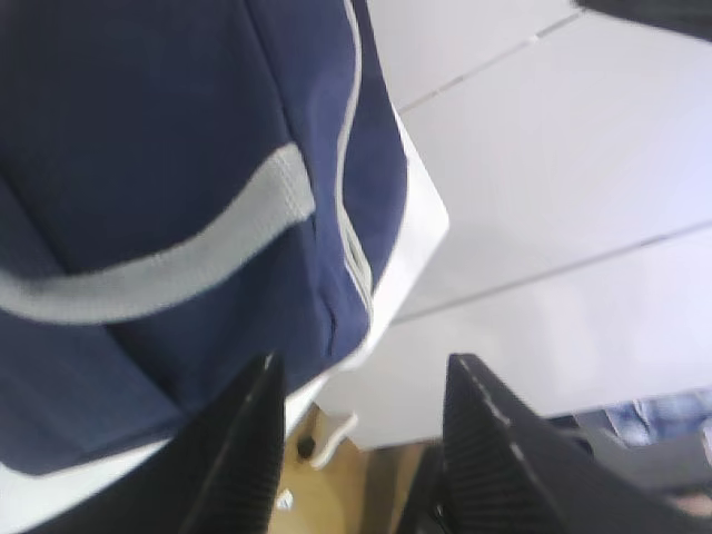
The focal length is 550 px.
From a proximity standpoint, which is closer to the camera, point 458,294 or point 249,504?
point 249,504

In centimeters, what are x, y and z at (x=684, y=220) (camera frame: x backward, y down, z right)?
(-65.3, -3.3, 38.8)

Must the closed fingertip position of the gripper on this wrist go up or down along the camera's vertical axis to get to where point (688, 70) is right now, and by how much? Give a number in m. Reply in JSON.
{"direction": "up", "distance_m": 0.210}

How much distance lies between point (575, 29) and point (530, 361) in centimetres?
52.3

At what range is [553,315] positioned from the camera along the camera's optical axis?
814mm

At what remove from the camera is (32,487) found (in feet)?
0.918

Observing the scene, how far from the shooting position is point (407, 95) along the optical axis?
0.681 m

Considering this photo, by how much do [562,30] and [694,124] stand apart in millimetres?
172

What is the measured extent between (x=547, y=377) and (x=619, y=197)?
36.0 cm

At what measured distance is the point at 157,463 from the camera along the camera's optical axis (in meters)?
0.076

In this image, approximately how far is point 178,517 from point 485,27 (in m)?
0.622

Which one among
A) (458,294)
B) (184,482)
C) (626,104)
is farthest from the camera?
(458,294)

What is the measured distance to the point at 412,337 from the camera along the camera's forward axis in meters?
0.953

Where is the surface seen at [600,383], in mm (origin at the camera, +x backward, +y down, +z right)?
(-869, 212, 384)

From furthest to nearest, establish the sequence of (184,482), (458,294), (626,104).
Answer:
(458,294)
(626,104)
(184,482)

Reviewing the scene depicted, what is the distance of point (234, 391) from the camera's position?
0.321 feet

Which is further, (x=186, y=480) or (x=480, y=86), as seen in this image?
(x=480, y=86)

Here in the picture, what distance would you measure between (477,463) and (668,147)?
623 mm

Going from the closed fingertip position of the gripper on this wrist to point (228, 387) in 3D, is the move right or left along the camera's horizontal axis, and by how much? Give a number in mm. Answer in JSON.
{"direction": "left", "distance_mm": 25}

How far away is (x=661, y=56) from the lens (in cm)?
55.3

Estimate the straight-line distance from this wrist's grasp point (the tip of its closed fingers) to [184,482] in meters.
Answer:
0.055

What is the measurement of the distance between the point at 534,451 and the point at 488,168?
2.140 feet

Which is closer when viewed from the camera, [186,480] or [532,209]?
[186,480]

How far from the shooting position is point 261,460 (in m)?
0.097

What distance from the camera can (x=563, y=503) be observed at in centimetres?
6.6

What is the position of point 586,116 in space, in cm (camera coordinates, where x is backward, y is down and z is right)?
(-61.6, -14.8, 25.8)

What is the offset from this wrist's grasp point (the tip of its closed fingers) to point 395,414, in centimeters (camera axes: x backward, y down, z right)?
(-100.7, 30.9, 7.8)
